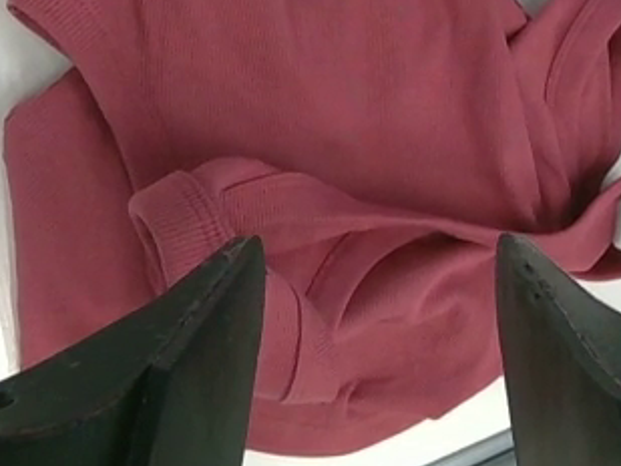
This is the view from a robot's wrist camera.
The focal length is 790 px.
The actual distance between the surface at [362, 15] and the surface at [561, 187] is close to 14 cm.
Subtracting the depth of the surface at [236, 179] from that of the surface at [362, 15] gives 5 cm.
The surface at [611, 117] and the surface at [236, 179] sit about 23 cm from each other.
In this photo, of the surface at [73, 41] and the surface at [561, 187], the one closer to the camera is the surface at [73, 41].
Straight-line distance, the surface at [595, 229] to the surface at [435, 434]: 13 cm.
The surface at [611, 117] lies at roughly 41 cm from the camera.
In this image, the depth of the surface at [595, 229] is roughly 38 cm.
